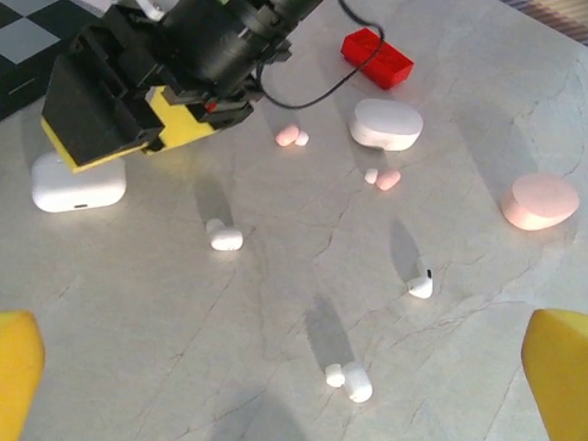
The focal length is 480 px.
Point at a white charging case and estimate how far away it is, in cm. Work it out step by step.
Position in the image: (60, 191)
Opposite edges: (33, 182), (125, 182)
Apparent size = 125 - 33 = 92 px
Physical size: about 5.7 cm
Depth = focal length * physical size / apparent size = 480 * 5.7 / 92 = 29.7 cm
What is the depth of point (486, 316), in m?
0.319
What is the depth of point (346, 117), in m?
0.421
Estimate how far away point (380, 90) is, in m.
0.453
